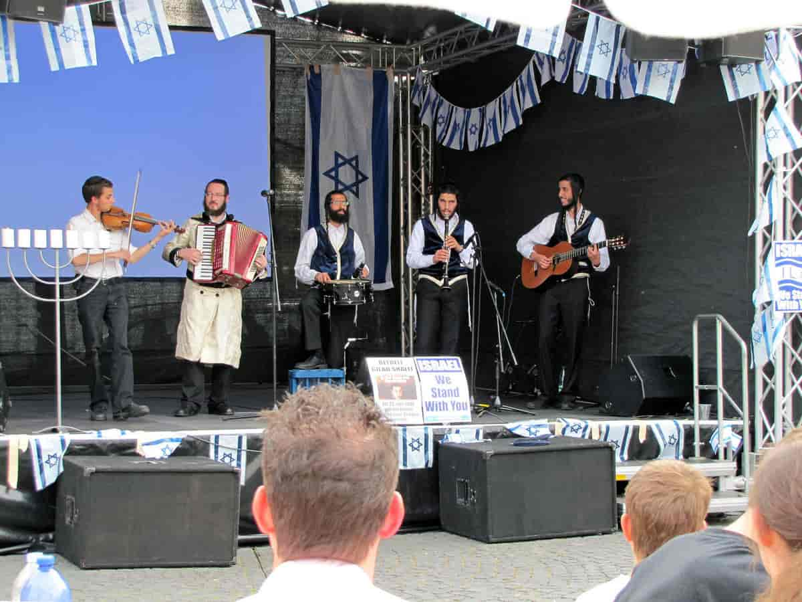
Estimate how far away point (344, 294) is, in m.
8.625
